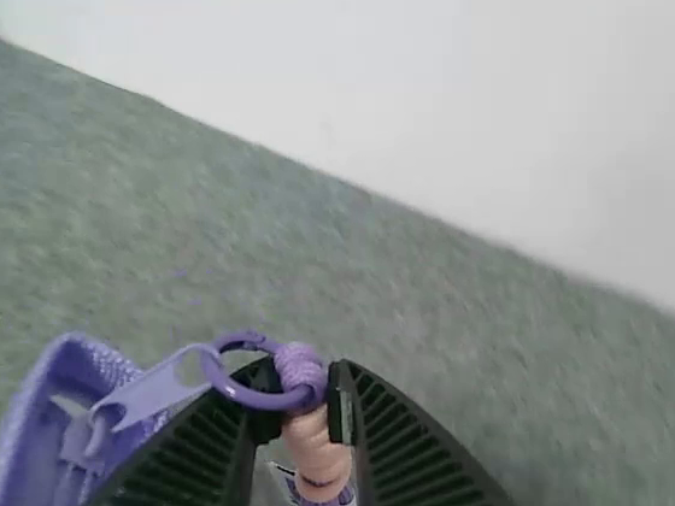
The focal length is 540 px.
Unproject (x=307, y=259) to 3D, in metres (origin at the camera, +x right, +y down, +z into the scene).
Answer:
(-0.021, 0.005, 0.380)

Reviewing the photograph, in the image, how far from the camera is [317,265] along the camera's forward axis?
37.8 cm

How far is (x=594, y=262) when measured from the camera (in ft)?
1.322

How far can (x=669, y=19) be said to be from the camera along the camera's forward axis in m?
0.285

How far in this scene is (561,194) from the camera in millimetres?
377

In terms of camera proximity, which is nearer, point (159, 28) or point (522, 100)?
point (522, 100)

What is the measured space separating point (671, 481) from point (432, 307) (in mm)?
175

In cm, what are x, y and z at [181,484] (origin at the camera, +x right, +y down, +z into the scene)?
(-2.4, 3.6, 8.5)

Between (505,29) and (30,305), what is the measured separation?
32.2 centimetres

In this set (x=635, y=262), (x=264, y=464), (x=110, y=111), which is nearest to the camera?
(x=264, y=464)

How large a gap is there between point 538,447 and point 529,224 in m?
0.162

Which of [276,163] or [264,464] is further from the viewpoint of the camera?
[276,163]

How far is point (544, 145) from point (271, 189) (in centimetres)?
19.6

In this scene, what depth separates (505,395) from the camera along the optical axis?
337 millimetres

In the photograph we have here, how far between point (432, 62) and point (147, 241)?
220mm

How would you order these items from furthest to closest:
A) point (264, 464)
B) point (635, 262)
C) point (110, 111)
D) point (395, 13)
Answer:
point (110, 111), point (635, 262), point (395, 13), point (264, 464)

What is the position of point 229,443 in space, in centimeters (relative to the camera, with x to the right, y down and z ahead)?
(-1.9, 3.4, 9.8)

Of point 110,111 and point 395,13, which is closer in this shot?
point 395,13

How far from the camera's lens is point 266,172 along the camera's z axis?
1.400 feet

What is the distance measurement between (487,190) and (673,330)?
17.1cm

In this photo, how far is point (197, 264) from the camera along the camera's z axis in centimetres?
36.1

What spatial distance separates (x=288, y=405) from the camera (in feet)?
0.372

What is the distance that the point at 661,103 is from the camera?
0.313m
